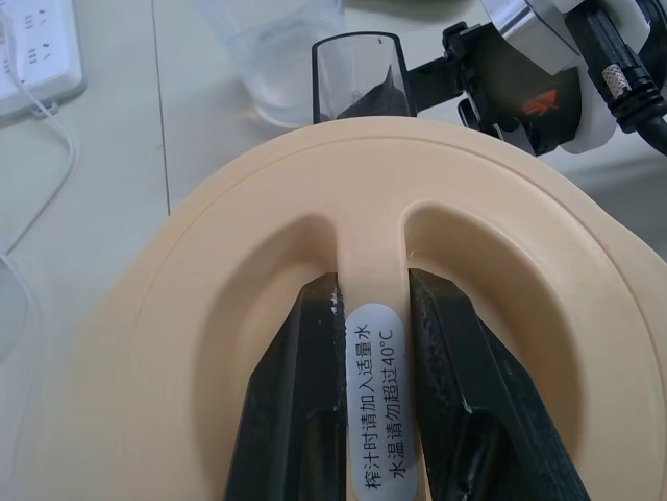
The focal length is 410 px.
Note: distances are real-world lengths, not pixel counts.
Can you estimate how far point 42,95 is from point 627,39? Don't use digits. forty-two centimetres
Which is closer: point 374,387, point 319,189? point 374,387
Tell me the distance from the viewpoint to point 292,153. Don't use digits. eleven centimetres
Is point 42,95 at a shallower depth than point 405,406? no
